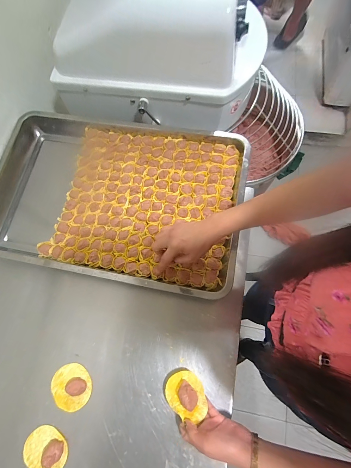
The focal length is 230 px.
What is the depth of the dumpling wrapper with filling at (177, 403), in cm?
41.9
